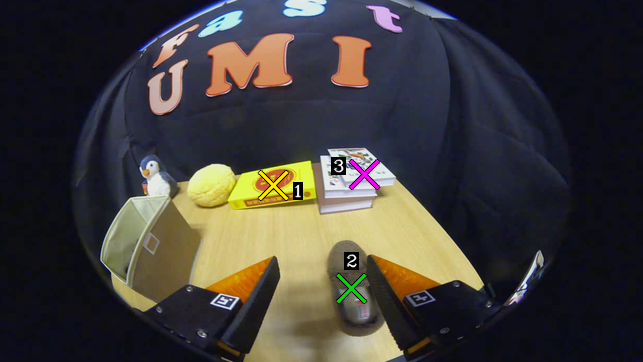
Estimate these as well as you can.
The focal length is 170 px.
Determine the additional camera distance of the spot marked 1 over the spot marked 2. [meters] Approximately 0.280 meters.
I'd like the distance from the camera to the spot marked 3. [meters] Approximately 0.470 meters.
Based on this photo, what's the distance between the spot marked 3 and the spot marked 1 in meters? Approximately 0.262 meters.
